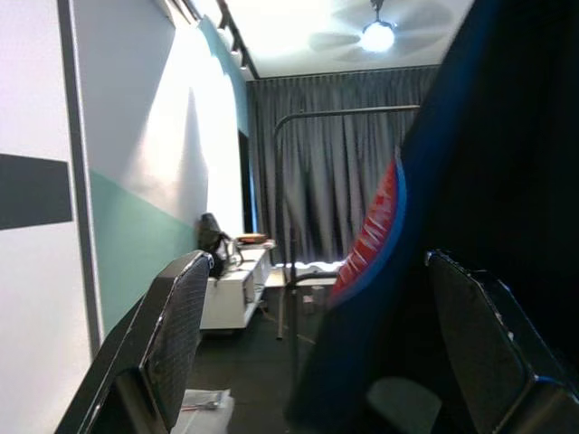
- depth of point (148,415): 7 centimeters
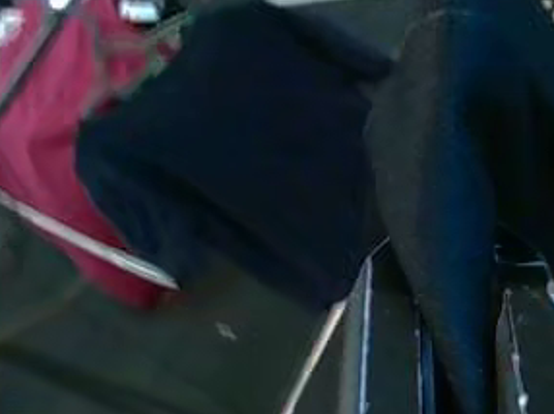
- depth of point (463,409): 7 centimeters
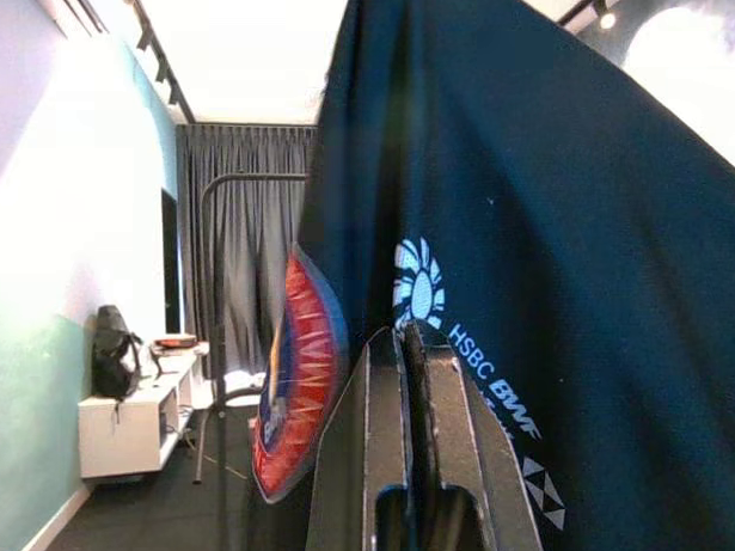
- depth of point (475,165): 12 centimeters
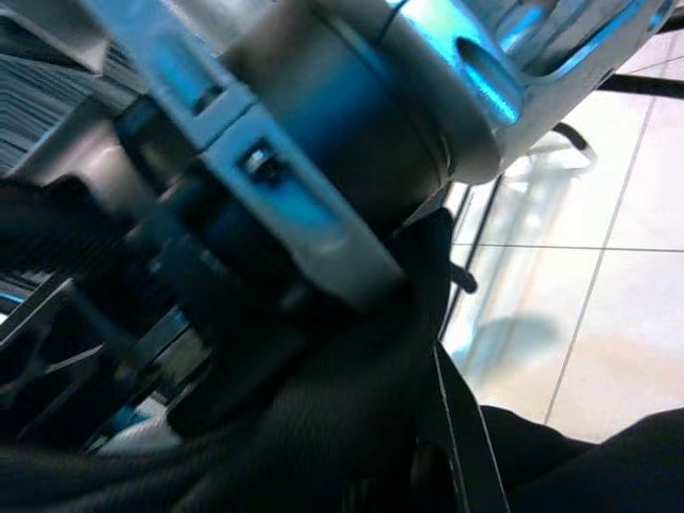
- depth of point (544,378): 91 centimeters
